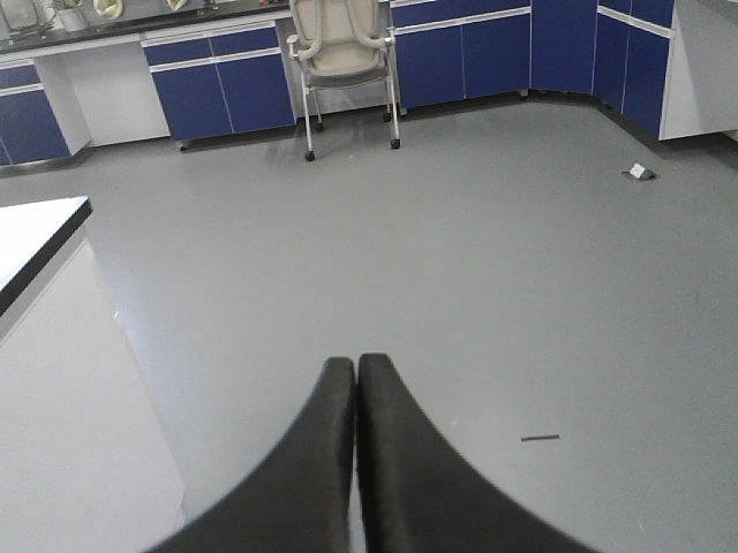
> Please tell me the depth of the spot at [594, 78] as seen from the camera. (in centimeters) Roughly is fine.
312 centimeters.
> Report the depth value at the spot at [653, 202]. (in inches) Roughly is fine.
86 inches from the camera.
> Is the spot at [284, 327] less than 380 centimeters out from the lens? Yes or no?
Yes
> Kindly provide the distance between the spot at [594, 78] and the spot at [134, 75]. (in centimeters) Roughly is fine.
About 275 centimeters.
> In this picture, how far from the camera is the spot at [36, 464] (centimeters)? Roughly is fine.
Looks like 76 centimeters.
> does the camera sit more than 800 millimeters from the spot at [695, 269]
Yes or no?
Yes
